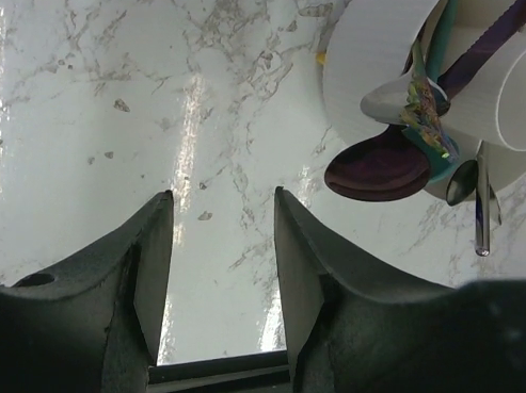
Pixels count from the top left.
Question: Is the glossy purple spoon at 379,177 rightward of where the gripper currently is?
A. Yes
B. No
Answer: A

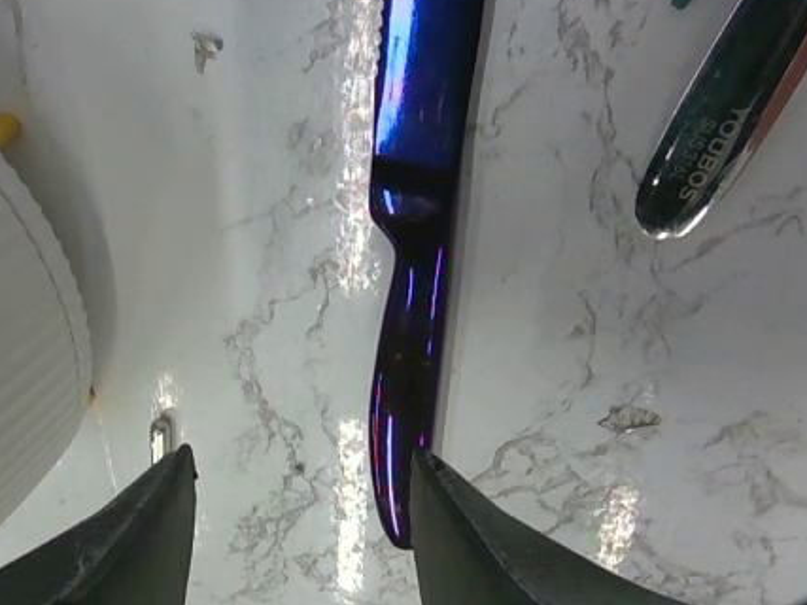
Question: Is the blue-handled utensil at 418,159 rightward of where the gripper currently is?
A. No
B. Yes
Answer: B

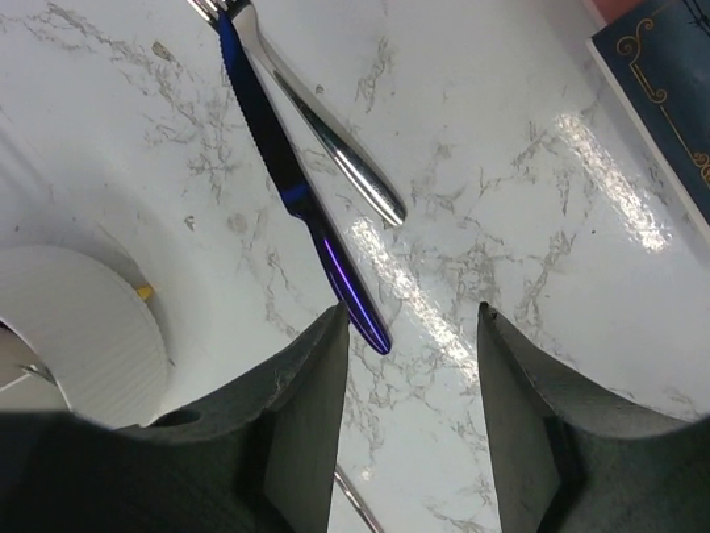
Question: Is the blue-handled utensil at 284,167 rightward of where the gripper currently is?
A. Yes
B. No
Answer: B

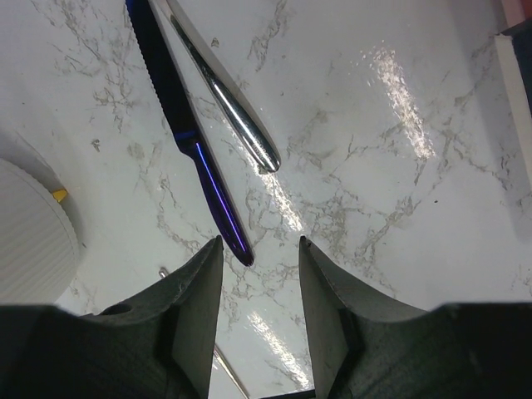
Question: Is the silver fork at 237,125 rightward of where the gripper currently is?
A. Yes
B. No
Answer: B

